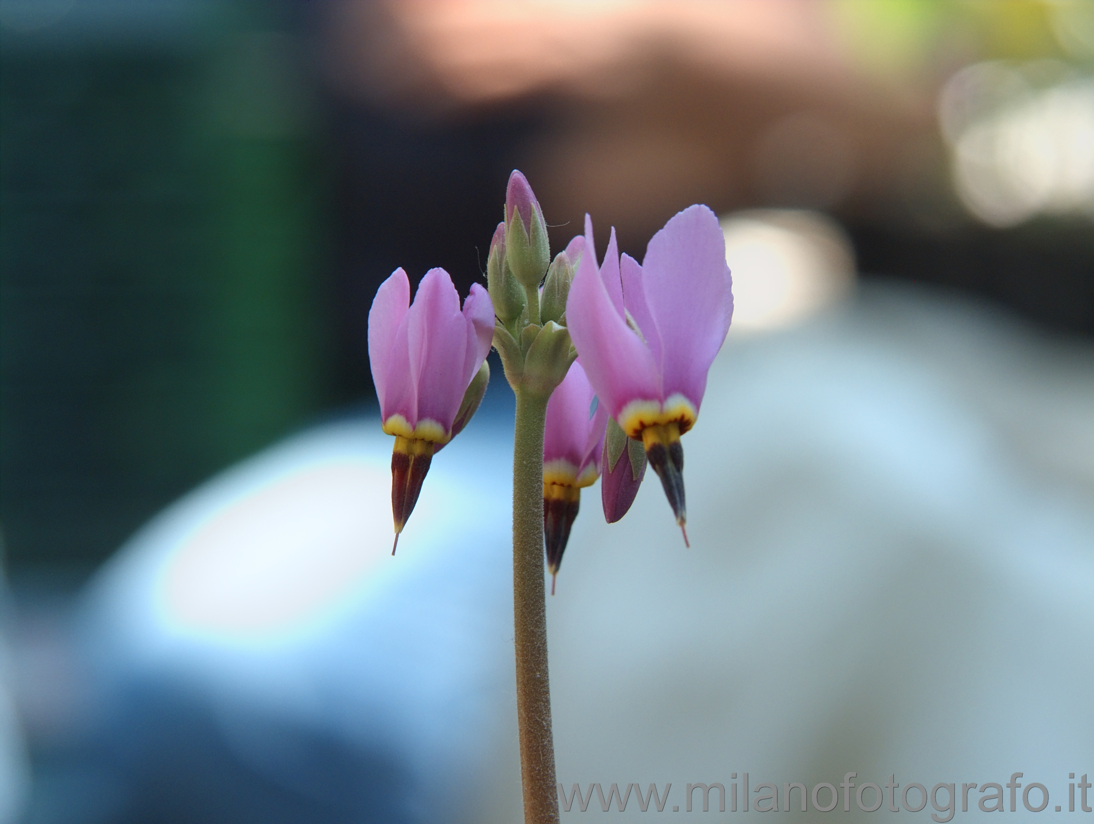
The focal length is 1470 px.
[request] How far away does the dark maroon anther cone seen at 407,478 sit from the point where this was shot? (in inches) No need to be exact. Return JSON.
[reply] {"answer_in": 4}
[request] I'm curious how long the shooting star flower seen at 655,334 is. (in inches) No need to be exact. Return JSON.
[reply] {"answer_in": 1}
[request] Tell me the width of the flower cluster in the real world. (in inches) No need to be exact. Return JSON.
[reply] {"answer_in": 1}
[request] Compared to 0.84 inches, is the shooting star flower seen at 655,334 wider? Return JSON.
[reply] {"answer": false}
